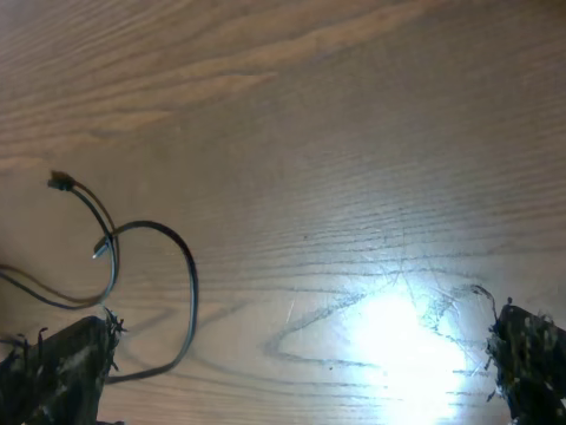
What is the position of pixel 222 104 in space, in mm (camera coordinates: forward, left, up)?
(314, 50, 88)

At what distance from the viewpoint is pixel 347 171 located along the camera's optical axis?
0.928ft

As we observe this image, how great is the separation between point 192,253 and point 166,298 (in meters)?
0.06

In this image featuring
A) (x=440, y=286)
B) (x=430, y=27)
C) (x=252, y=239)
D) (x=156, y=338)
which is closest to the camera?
(x=430, y=27)

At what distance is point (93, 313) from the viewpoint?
431 millimetres

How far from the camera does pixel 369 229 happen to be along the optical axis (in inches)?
11.20

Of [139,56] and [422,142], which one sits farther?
[139,56]

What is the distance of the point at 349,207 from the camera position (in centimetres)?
28.7

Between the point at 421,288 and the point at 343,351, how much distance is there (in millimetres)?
86

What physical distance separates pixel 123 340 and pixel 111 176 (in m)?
0.18

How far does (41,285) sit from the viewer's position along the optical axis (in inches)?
18.05

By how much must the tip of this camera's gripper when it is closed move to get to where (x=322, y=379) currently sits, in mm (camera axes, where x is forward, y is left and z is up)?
(232, -32, -109)

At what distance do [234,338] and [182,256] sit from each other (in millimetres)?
90

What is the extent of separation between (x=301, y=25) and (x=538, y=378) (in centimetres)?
26.4

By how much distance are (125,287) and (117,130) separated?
16.1cm

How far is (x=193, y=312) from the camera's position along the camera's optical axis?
1.217 feet

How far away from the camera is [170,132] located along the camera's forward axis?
0.34 metres

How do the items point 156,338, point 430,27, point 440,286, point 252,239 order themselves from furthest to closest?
point 156,338
point 252,239
point 440,286
point 430,27

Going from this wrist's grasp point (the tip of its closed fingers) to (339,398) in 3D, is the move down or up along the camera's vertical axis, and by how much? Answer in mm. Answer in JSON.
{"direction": "down", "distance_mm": 124}

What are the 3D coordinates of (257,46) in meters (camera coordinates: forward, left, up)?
(0.291, 0.019, 0.127)

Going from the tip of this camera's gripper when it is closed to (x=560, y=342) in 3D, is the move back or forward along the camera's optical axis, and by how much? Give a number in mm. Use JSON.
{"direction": "back", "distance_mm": 20}

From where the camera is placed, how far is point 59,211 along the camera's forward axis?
42.0 cm

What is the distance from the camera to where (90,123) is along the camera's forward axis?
14.81 inches

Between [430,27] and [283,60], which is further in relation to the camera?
[283,60]

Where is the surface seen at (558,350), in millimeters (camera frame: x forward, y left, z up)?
(73, -54, -27)

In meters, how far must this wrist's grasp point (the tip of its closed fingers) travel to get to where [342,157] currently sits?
0.21

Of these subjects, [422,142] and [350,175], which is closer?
[422,142]
